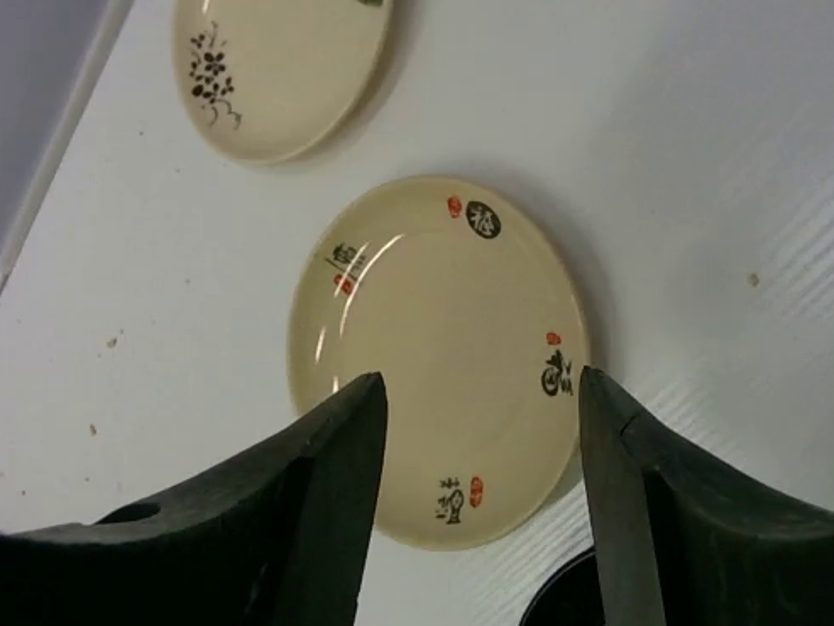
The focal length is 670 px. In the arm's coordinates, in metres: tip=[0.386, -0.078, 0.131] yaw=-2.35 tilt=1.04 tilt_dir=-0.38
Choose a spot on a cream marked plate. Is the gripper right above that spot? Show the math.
Cream marked plate: at (444, 352)
Going straight down, the gripper lands at: (653, 363)
Gap right in the picture ≈ -0.088 m
Gap up in the picture ≈ 0.003 m
Picture right, in the arm's axes = (cos(yaw), sin(yaw)) = (cos(-2.35), sin(-2.35)) = (-0.703, -0.711)
Picture up, in the arm's axes = (-sin(yaw), cos(yaw)) = (0.711, -0.703)
Move = gap right · picture right + gap up · picture up = -0.088 · (-0.703, -0.711) + 0.003 · (0.711, -0.703) = (0.064, 0.060) m
Goal = tip + move = (0.386, -0.078) + (0.064, 0.060) = (0.450, -0.018) m
Distance to move = √(0.064² + 0.060²) = 0.088 m
Lined up (within 0.02 m)? 0.088 ≥ 0.02, so no
